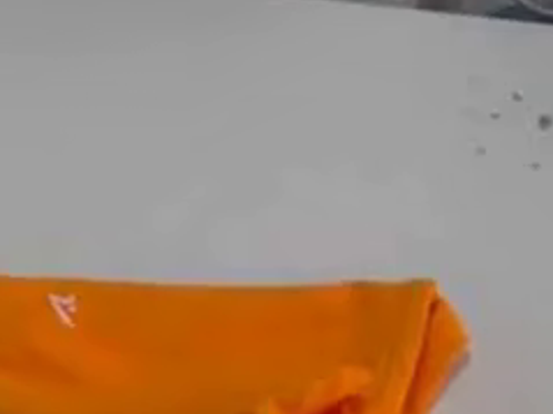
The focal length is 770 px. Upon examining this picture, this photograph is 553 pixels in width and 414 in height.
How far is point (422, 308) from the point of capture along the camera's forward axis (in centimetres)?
31.6

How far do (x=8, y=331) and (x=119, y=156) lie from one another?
14.4cm

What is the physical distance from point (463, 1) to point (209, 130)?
141.6 cm

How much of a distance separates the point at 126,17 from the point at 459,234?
31.1cm

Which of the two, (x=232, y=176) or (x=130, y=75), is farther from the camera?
(x=130, y=75)

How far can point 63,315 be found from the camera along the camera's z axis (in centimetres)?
31.7

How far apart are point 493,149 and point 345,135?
0.277 feet

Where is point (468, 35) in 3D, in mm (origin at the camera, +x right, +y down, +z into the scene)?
(135, -120, 580)

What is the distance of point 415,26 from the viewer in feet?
1.935

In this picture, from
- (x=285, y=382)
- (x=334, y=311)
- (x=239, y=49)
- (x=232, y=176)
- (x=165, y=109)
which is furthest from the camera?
(x=239, y=49)

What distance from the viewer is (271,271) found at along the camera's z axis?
35.8cm

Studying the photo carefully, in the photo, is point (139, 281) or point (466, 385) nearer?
point (466, 385)

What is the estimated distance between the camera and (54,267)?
0.348 m

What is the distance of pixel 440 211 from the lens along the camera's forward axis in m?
0.407

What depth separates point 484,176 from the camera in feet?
1.431

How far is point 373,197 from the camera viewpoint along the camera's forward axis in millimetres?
413

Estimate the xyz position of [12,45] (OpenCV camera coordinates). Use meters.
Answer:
(-0.183, -0.112, 0.529)

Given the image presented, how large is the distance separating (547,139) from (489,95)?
5.5cm

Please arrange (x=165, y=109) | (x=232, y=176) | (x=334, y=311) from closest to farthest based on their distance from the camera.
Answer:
(x=334, y=311), (x=232, y=176), (x=165, y=109)

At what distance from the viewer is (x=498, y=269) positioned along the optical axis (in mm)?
372

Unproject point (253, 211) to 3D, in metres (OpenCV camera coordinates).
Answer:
(-0.013, 0.003, 0.395)

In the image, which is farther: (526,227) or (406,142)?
(406,142)

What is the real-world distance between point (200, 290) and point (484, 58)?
12.21 inches
